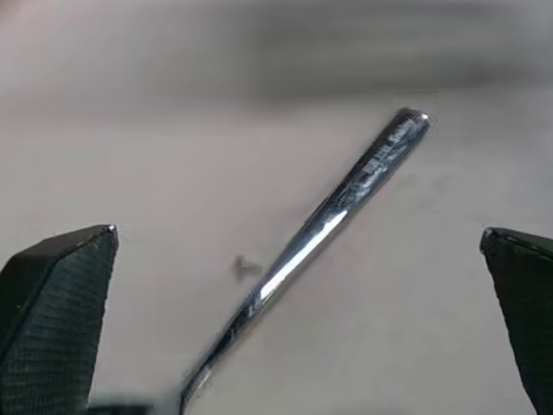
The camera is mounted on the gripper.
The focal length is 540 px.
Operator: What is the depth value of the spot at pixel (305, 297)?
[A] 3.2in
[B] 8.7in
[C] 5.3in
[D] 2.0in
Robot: C
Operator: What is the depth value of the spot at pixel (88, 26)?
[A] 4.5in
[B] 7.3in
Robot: B
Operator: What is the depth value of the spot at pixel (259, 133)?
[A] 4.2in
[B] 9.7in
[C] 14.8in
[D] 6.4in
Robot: D
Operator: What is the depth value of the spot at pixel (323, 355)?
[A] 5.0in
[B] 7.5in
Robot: A
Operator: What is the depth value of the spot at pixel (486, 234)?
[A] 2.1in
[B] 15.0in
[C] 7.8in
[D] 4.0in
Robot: D
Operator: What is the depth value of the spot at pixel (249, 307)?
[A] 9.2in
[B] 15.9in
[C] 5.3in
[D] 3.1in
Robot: C
